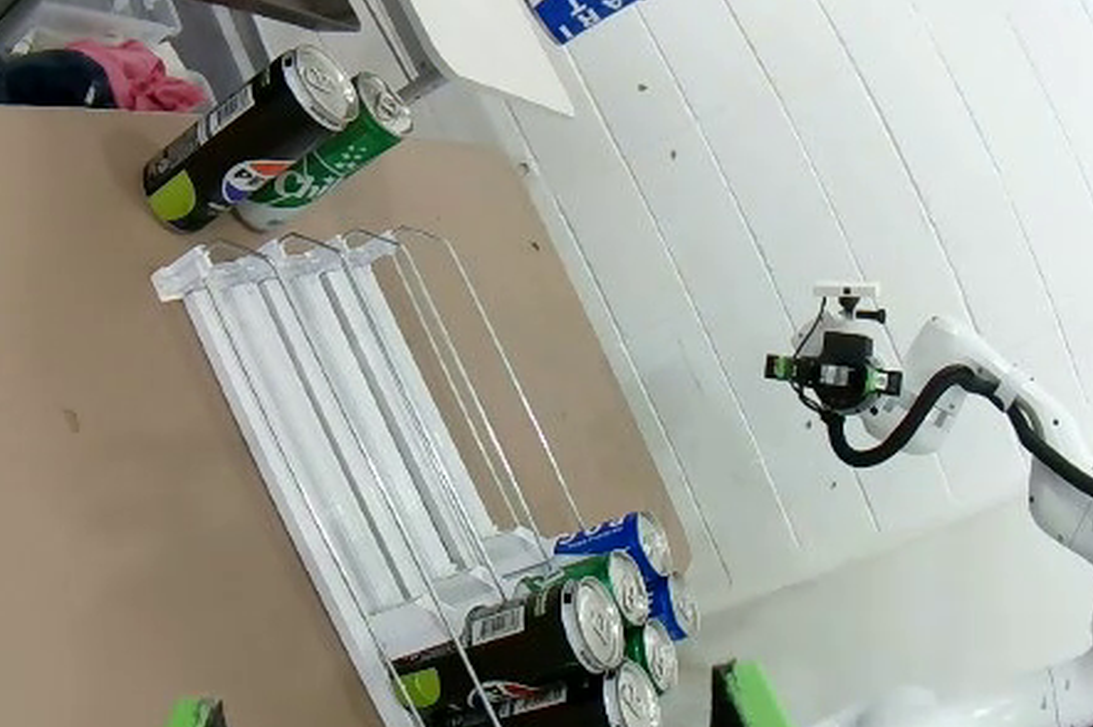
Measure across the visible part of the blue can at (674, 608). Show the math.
Actual size ≈ 4.6 cm
Endpoints: (671, 574), (677, 638)
Size in the image = √((677 − 671)² + (638 − 574)²) = 64 px
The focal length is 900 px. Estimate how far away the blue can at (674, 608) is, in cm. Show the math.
Depth = focal length × actual size / size in the image = 900 × 4.6 / 64 = 64.7 cm
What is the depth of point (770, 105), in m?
1.89
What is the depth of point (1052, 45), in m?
1.61
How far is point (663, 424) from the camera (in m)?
2.16
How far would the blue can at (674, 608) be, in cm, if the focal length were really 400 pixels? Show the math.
Depth = focal length × actual size / size in the image = 400 × 4.6 / 64 = 28.7 cm
